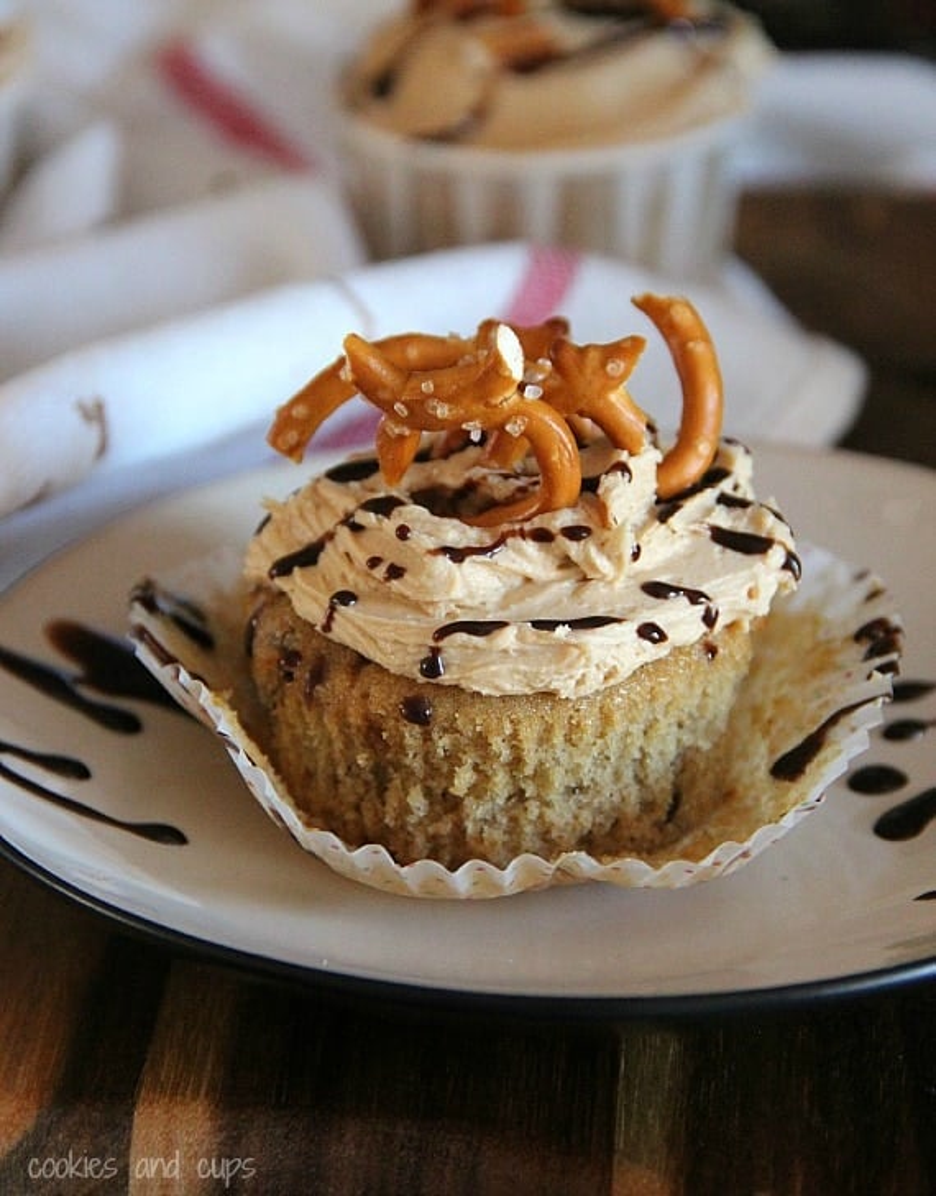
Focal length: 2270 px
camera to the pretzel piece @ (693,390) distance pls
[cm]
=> 29 centimetres
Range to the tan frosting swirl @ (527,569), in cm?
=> 28 centimetres
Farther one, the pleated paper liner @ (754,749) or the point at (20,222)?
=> the point at (20,222)
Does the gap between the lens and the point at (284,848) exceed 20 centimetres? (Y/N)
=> Y
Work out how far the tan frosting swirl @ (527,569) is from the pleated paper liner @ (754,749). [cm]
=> 5 centimetres
